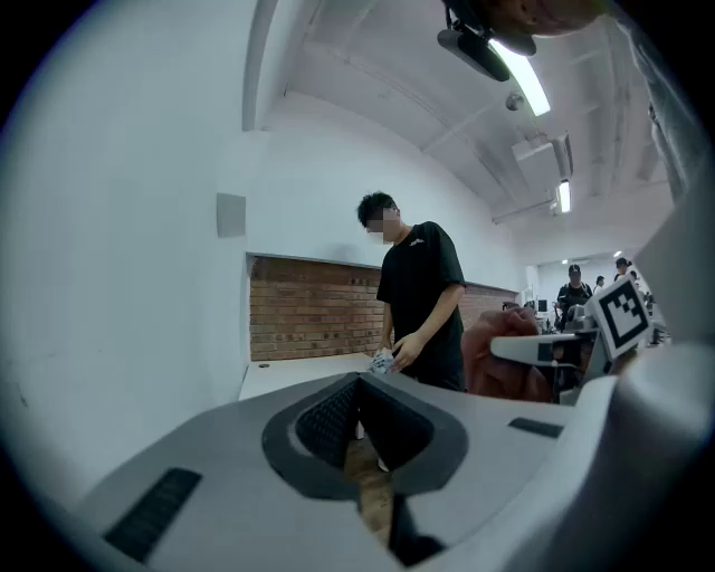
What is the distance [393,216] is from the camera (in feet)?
2.710

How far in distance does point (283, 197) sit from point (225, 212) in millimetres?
337

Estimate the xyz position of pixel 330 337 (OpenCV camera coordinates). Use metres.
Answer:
(-0.185, 0.353, 1.137)

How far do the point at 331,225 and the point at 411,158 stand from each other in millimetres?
1259

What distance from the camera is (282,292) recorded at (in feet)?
3.277

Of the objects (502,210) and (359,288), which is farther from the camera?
(502,210)

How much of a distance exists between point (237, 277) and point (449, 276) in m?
1.110

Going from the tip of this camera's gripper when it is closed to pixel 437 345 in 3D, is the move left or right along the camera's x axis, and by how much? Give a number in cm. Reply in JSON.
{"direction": "right", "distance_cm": 36.1}

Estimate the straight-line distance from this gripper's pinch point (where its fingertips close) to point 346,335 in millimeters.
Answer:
1132

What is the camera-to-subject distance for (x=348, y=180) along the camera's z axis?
3.550 feet

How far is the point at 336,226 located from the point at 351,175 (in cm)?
43.3

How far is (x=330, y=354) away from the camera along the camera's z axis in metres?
1.133

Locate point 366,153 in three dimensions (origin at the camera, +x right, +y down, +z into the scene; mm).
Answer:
(84, -1099, 1171)

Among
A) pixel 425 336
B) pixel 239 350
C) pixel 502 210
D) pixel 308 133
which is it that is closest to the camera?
pixel 425 336

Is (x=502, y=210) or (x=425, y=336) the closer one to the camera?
(x=425, y=336)

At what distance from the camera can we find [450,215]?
1.694 metres

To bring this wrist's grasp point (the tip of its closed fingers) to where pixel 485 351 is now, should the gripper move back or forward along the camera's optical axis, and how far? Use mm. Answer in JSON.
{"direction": "forward", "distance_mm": 68}

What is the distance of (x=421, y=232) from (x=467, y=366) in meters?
0.708

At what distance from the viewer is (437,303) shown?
676 millimetres

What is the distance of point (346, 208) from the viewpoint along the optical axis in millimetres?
1074

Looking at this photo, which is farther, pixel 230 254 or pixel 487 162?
pixel 487 162

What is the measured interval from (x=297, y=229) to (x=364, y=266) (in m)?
0.516

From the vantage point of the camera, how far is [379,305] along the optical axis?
4.410 feet

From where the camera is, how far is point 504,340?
15.5 centimetres

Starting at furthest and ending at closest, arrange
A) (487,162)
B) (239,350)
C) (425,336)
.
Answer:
(487,162) > (239,350) > (425,336)

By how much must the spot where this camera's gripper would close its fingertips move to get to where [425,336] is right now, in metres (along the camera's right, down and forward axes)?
(0.263, 0.144, 0.519)

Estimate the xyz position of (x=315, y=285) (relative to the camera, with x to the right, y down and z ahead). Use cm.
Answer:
(-27.3, -1.2, 110.1)
